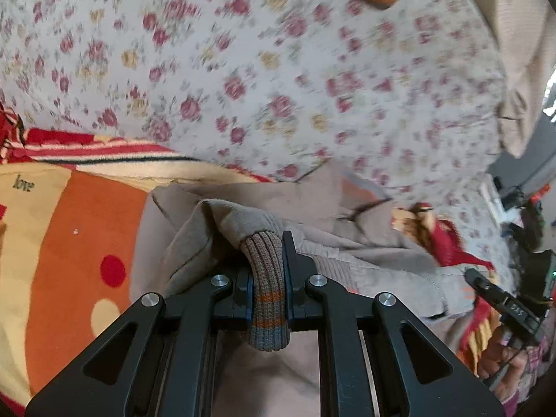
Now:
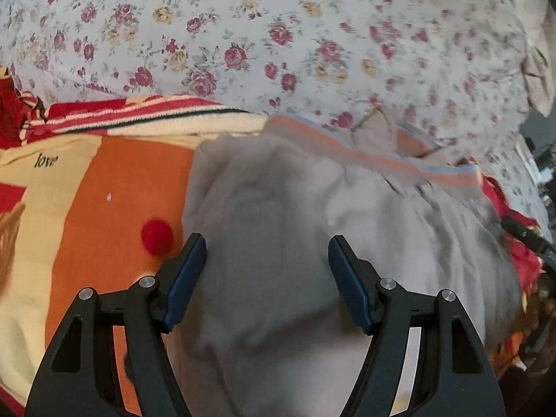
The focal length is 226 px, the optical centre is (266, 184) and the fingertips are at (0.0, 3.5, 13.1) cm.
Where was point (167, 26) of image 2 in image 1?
[132, 71]
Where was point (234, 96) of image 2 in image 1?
[187, 144]
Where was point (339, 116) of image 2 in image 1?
[284, 167]
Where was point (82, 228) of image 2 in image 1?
[54, 254]
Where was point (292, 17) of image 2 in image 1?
[247, 70]
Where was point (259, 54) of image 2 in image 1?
[212, 107]
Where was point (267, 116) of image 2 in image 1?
[216, 164]
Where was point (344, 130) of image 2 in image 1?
[288, 180]
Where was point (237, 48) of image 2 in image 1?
[192, 101]
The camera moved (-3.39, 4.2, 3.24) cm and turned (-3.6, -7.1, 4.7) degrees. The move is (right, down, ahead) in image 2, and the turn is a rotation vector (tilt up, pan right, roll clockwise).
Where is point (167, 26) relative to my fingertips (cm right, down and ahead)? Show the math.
Match in image 1: (132, 71)
Lens distortion: too large to triangulate
Depth by eye ≈ 19.3 cm
Right of the camera ≈ -11.3 cm
Down from the camera ≈ -18.2 cm
Offset = (right, down, depth) - fingertips = (-11.3, -18.2, 19.3) - (0.0, 3.5, 13.1) = (-11.3, -21.7, 6.2) cm
Between the fingers? no
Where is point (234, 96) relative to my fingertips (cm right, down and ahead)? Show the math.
Match in image 1: (187, 144)
Lens distortion: too large to triangulate
Depth by eye ≈ 24.8 cm
Right of the camera ≈ -3.7 cm
Down from the camera ≈ -10.3 cm
Offset = (right, down, depth) - fingertips = (-3.7, -10.3, 24.8) - (0.0, 3.5, 13.1) = (-3.7, -13.8, 11.7) cm
Between the fingers? no
